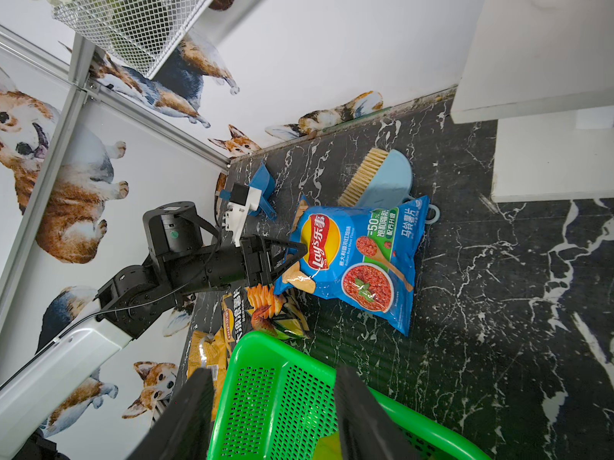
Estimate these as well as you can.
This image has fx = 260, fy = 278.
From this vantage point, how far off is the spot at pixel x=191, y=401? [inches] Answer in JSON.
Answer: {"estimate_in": 2.7}
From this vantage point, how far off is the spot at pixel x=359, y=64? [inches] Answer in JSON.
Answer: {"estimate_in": 17.2}
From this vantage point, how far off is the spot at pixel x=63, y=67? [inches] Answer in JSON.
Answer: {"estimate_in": 20.8}
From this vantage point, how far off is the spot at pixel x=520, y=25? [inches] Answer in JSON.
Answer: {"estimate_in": 8.7}
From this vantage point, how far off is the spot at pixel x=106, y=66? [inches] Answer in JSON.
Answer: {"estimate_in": 20.6}
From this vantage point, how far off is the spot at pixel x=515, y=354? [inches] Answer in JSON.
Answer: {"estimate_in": 11.6}
